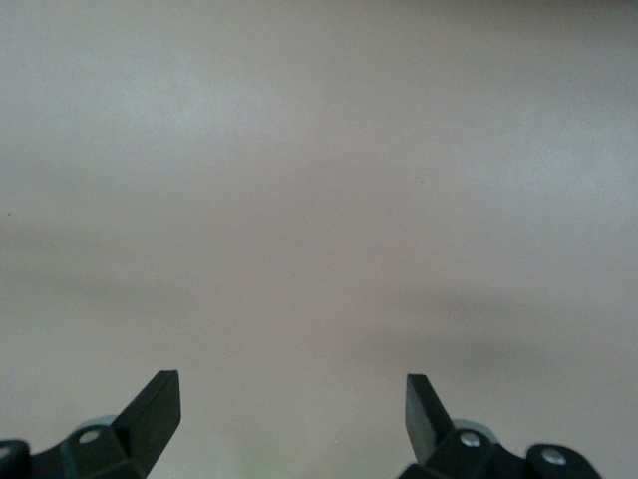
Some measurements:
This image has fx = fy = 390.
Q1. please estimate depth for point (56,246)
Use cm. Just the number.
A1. 58.7

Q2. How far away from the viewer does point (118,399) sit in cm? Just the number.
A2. 62.6

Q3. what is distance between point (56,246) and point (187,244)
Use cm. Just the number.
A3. 20.6

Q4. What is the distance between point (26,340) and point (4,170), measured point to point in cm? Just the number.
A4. 26.9

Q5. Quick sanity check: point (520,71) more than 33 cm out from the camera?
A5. yes

